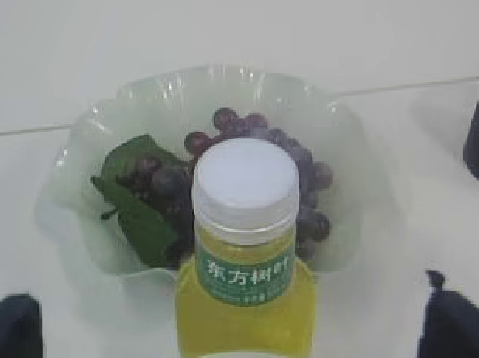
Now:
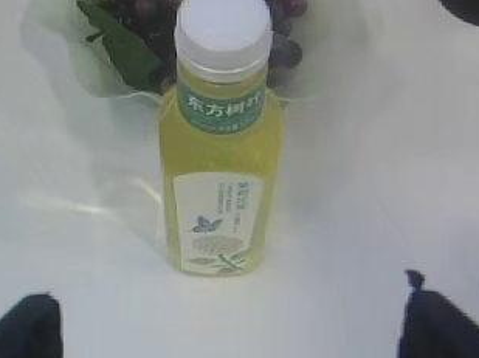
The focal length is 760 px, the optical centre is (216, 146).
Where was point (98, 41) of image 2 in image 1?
[113, 218]
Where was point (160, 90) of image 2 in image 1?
[178, 265]
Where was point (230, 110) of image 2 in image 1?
[255, 277]
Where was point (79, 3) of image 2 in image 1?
[94, 180]
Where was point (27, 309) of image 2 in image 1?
on the gripper
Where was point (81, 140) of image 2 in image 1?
[93, 325]
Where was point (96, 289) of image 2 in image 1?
out of view
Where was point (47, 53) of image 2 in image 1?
[61, 233]
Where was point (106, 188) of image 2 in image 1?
out of view
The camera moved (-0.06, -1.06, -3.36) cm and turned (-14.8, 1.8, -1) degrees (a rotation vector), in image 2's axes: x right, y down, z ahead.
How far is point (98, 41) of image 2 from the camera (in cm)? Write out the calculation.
Match in image 1: (113, 218)
Lens distortion: small
With the camera's turn undone = (113, 218) rotated by (14.8, -1.8, 1) degrees = (88, 18)
Shift in y = 18 - 41 = -23 px
Pixels from centre = 18 - 146 = -128 px
Depth = (focal length × move down - pixels from centre × move ahead) / shift = (760 × (-1.06) - (-128) × (-3.36)) / (-23) = (-805.6 - 430.08) / (-23) = -1235.68 / (-23) = 53.7 cm
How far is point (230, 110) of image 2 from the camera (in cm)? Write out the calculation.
Match in image 1: (255, 277)
Lens distortion: small
With the camera's turn undone = (255, 277) rotated by (14.8, -1.8, 1) degrees = (230, 80)
Shift in y = 80 - 110 = -30 px
Pixels from centre = 80 - 146 = -66 px
Depth = (focal length × move down - pixels from centre × move ahead) / shift = (760 × (-1.06) - (-66) × (-3.36)) / (-30) = (-805.6 - 221.76) / (-30) = -1027.36 / (-30) = 34.2 cm
